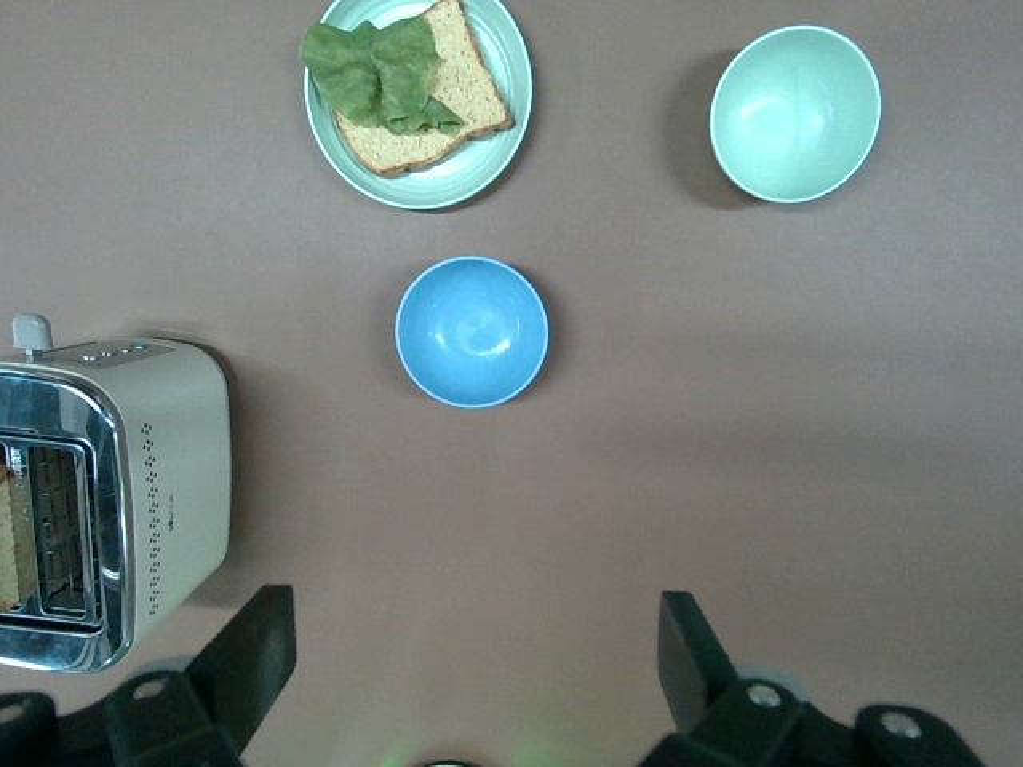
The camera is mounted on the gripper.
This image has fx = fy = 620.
1. For this image, determine the depth of the blue bowl at (x=470, y=328).
About 59.3 cm
2. Grasp planning: width of the blue bowl at (x=470, y=328)?
About 13.8 cm
3. What's the depth of the green bowl at (x=796, y=99) in this frame?
About 53.1 cm
4. distance from the blue bowl at (x=470, y=328) to the green bowl at (x=796, y=99)?
About 35.0 cm
